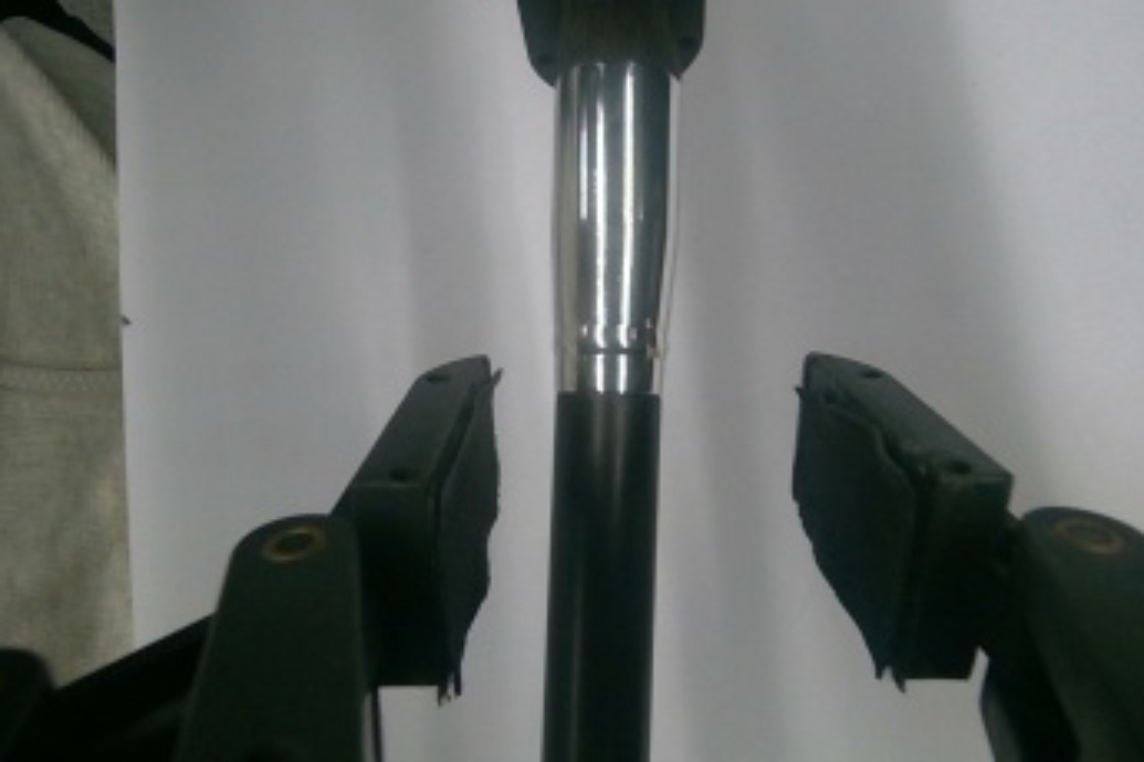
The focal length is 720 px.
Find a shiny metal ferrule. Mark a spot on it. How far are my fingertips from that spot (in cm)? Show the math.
Where the fingertips would meet: pixel (643, 406), depth ≈ 11.2 cm
Shiny metal ferrule: pixel (615, 190), depth ≈ 10.3 cm
Ahead = object depth - fingertip depth = 10.3 - 11.2 = -0.9 cm
Right of the fingertips ≈ -0.5 cm
Down from the fingertips ≈ -3.1 cm
Distance = √(ahead² + right² + down²) = √((-0.9)² + (-0.5)² + (-3.1)²) = 3.3 cm
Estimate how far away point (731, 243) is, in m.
0.212
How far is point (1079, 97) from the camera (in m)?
0.214
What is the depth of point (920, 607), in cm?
7.3
